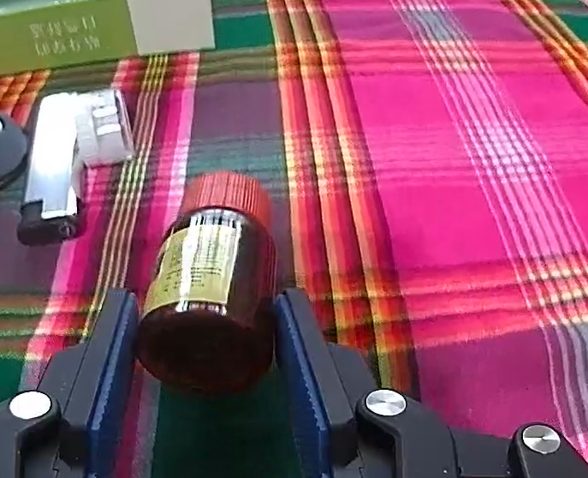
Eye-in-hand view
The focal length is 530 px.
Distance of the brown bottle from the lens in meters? 0.113
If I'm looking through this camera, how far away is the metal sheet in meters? No metal sheet visible.
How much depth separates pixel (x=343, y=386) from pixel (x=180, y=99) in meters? 0.122
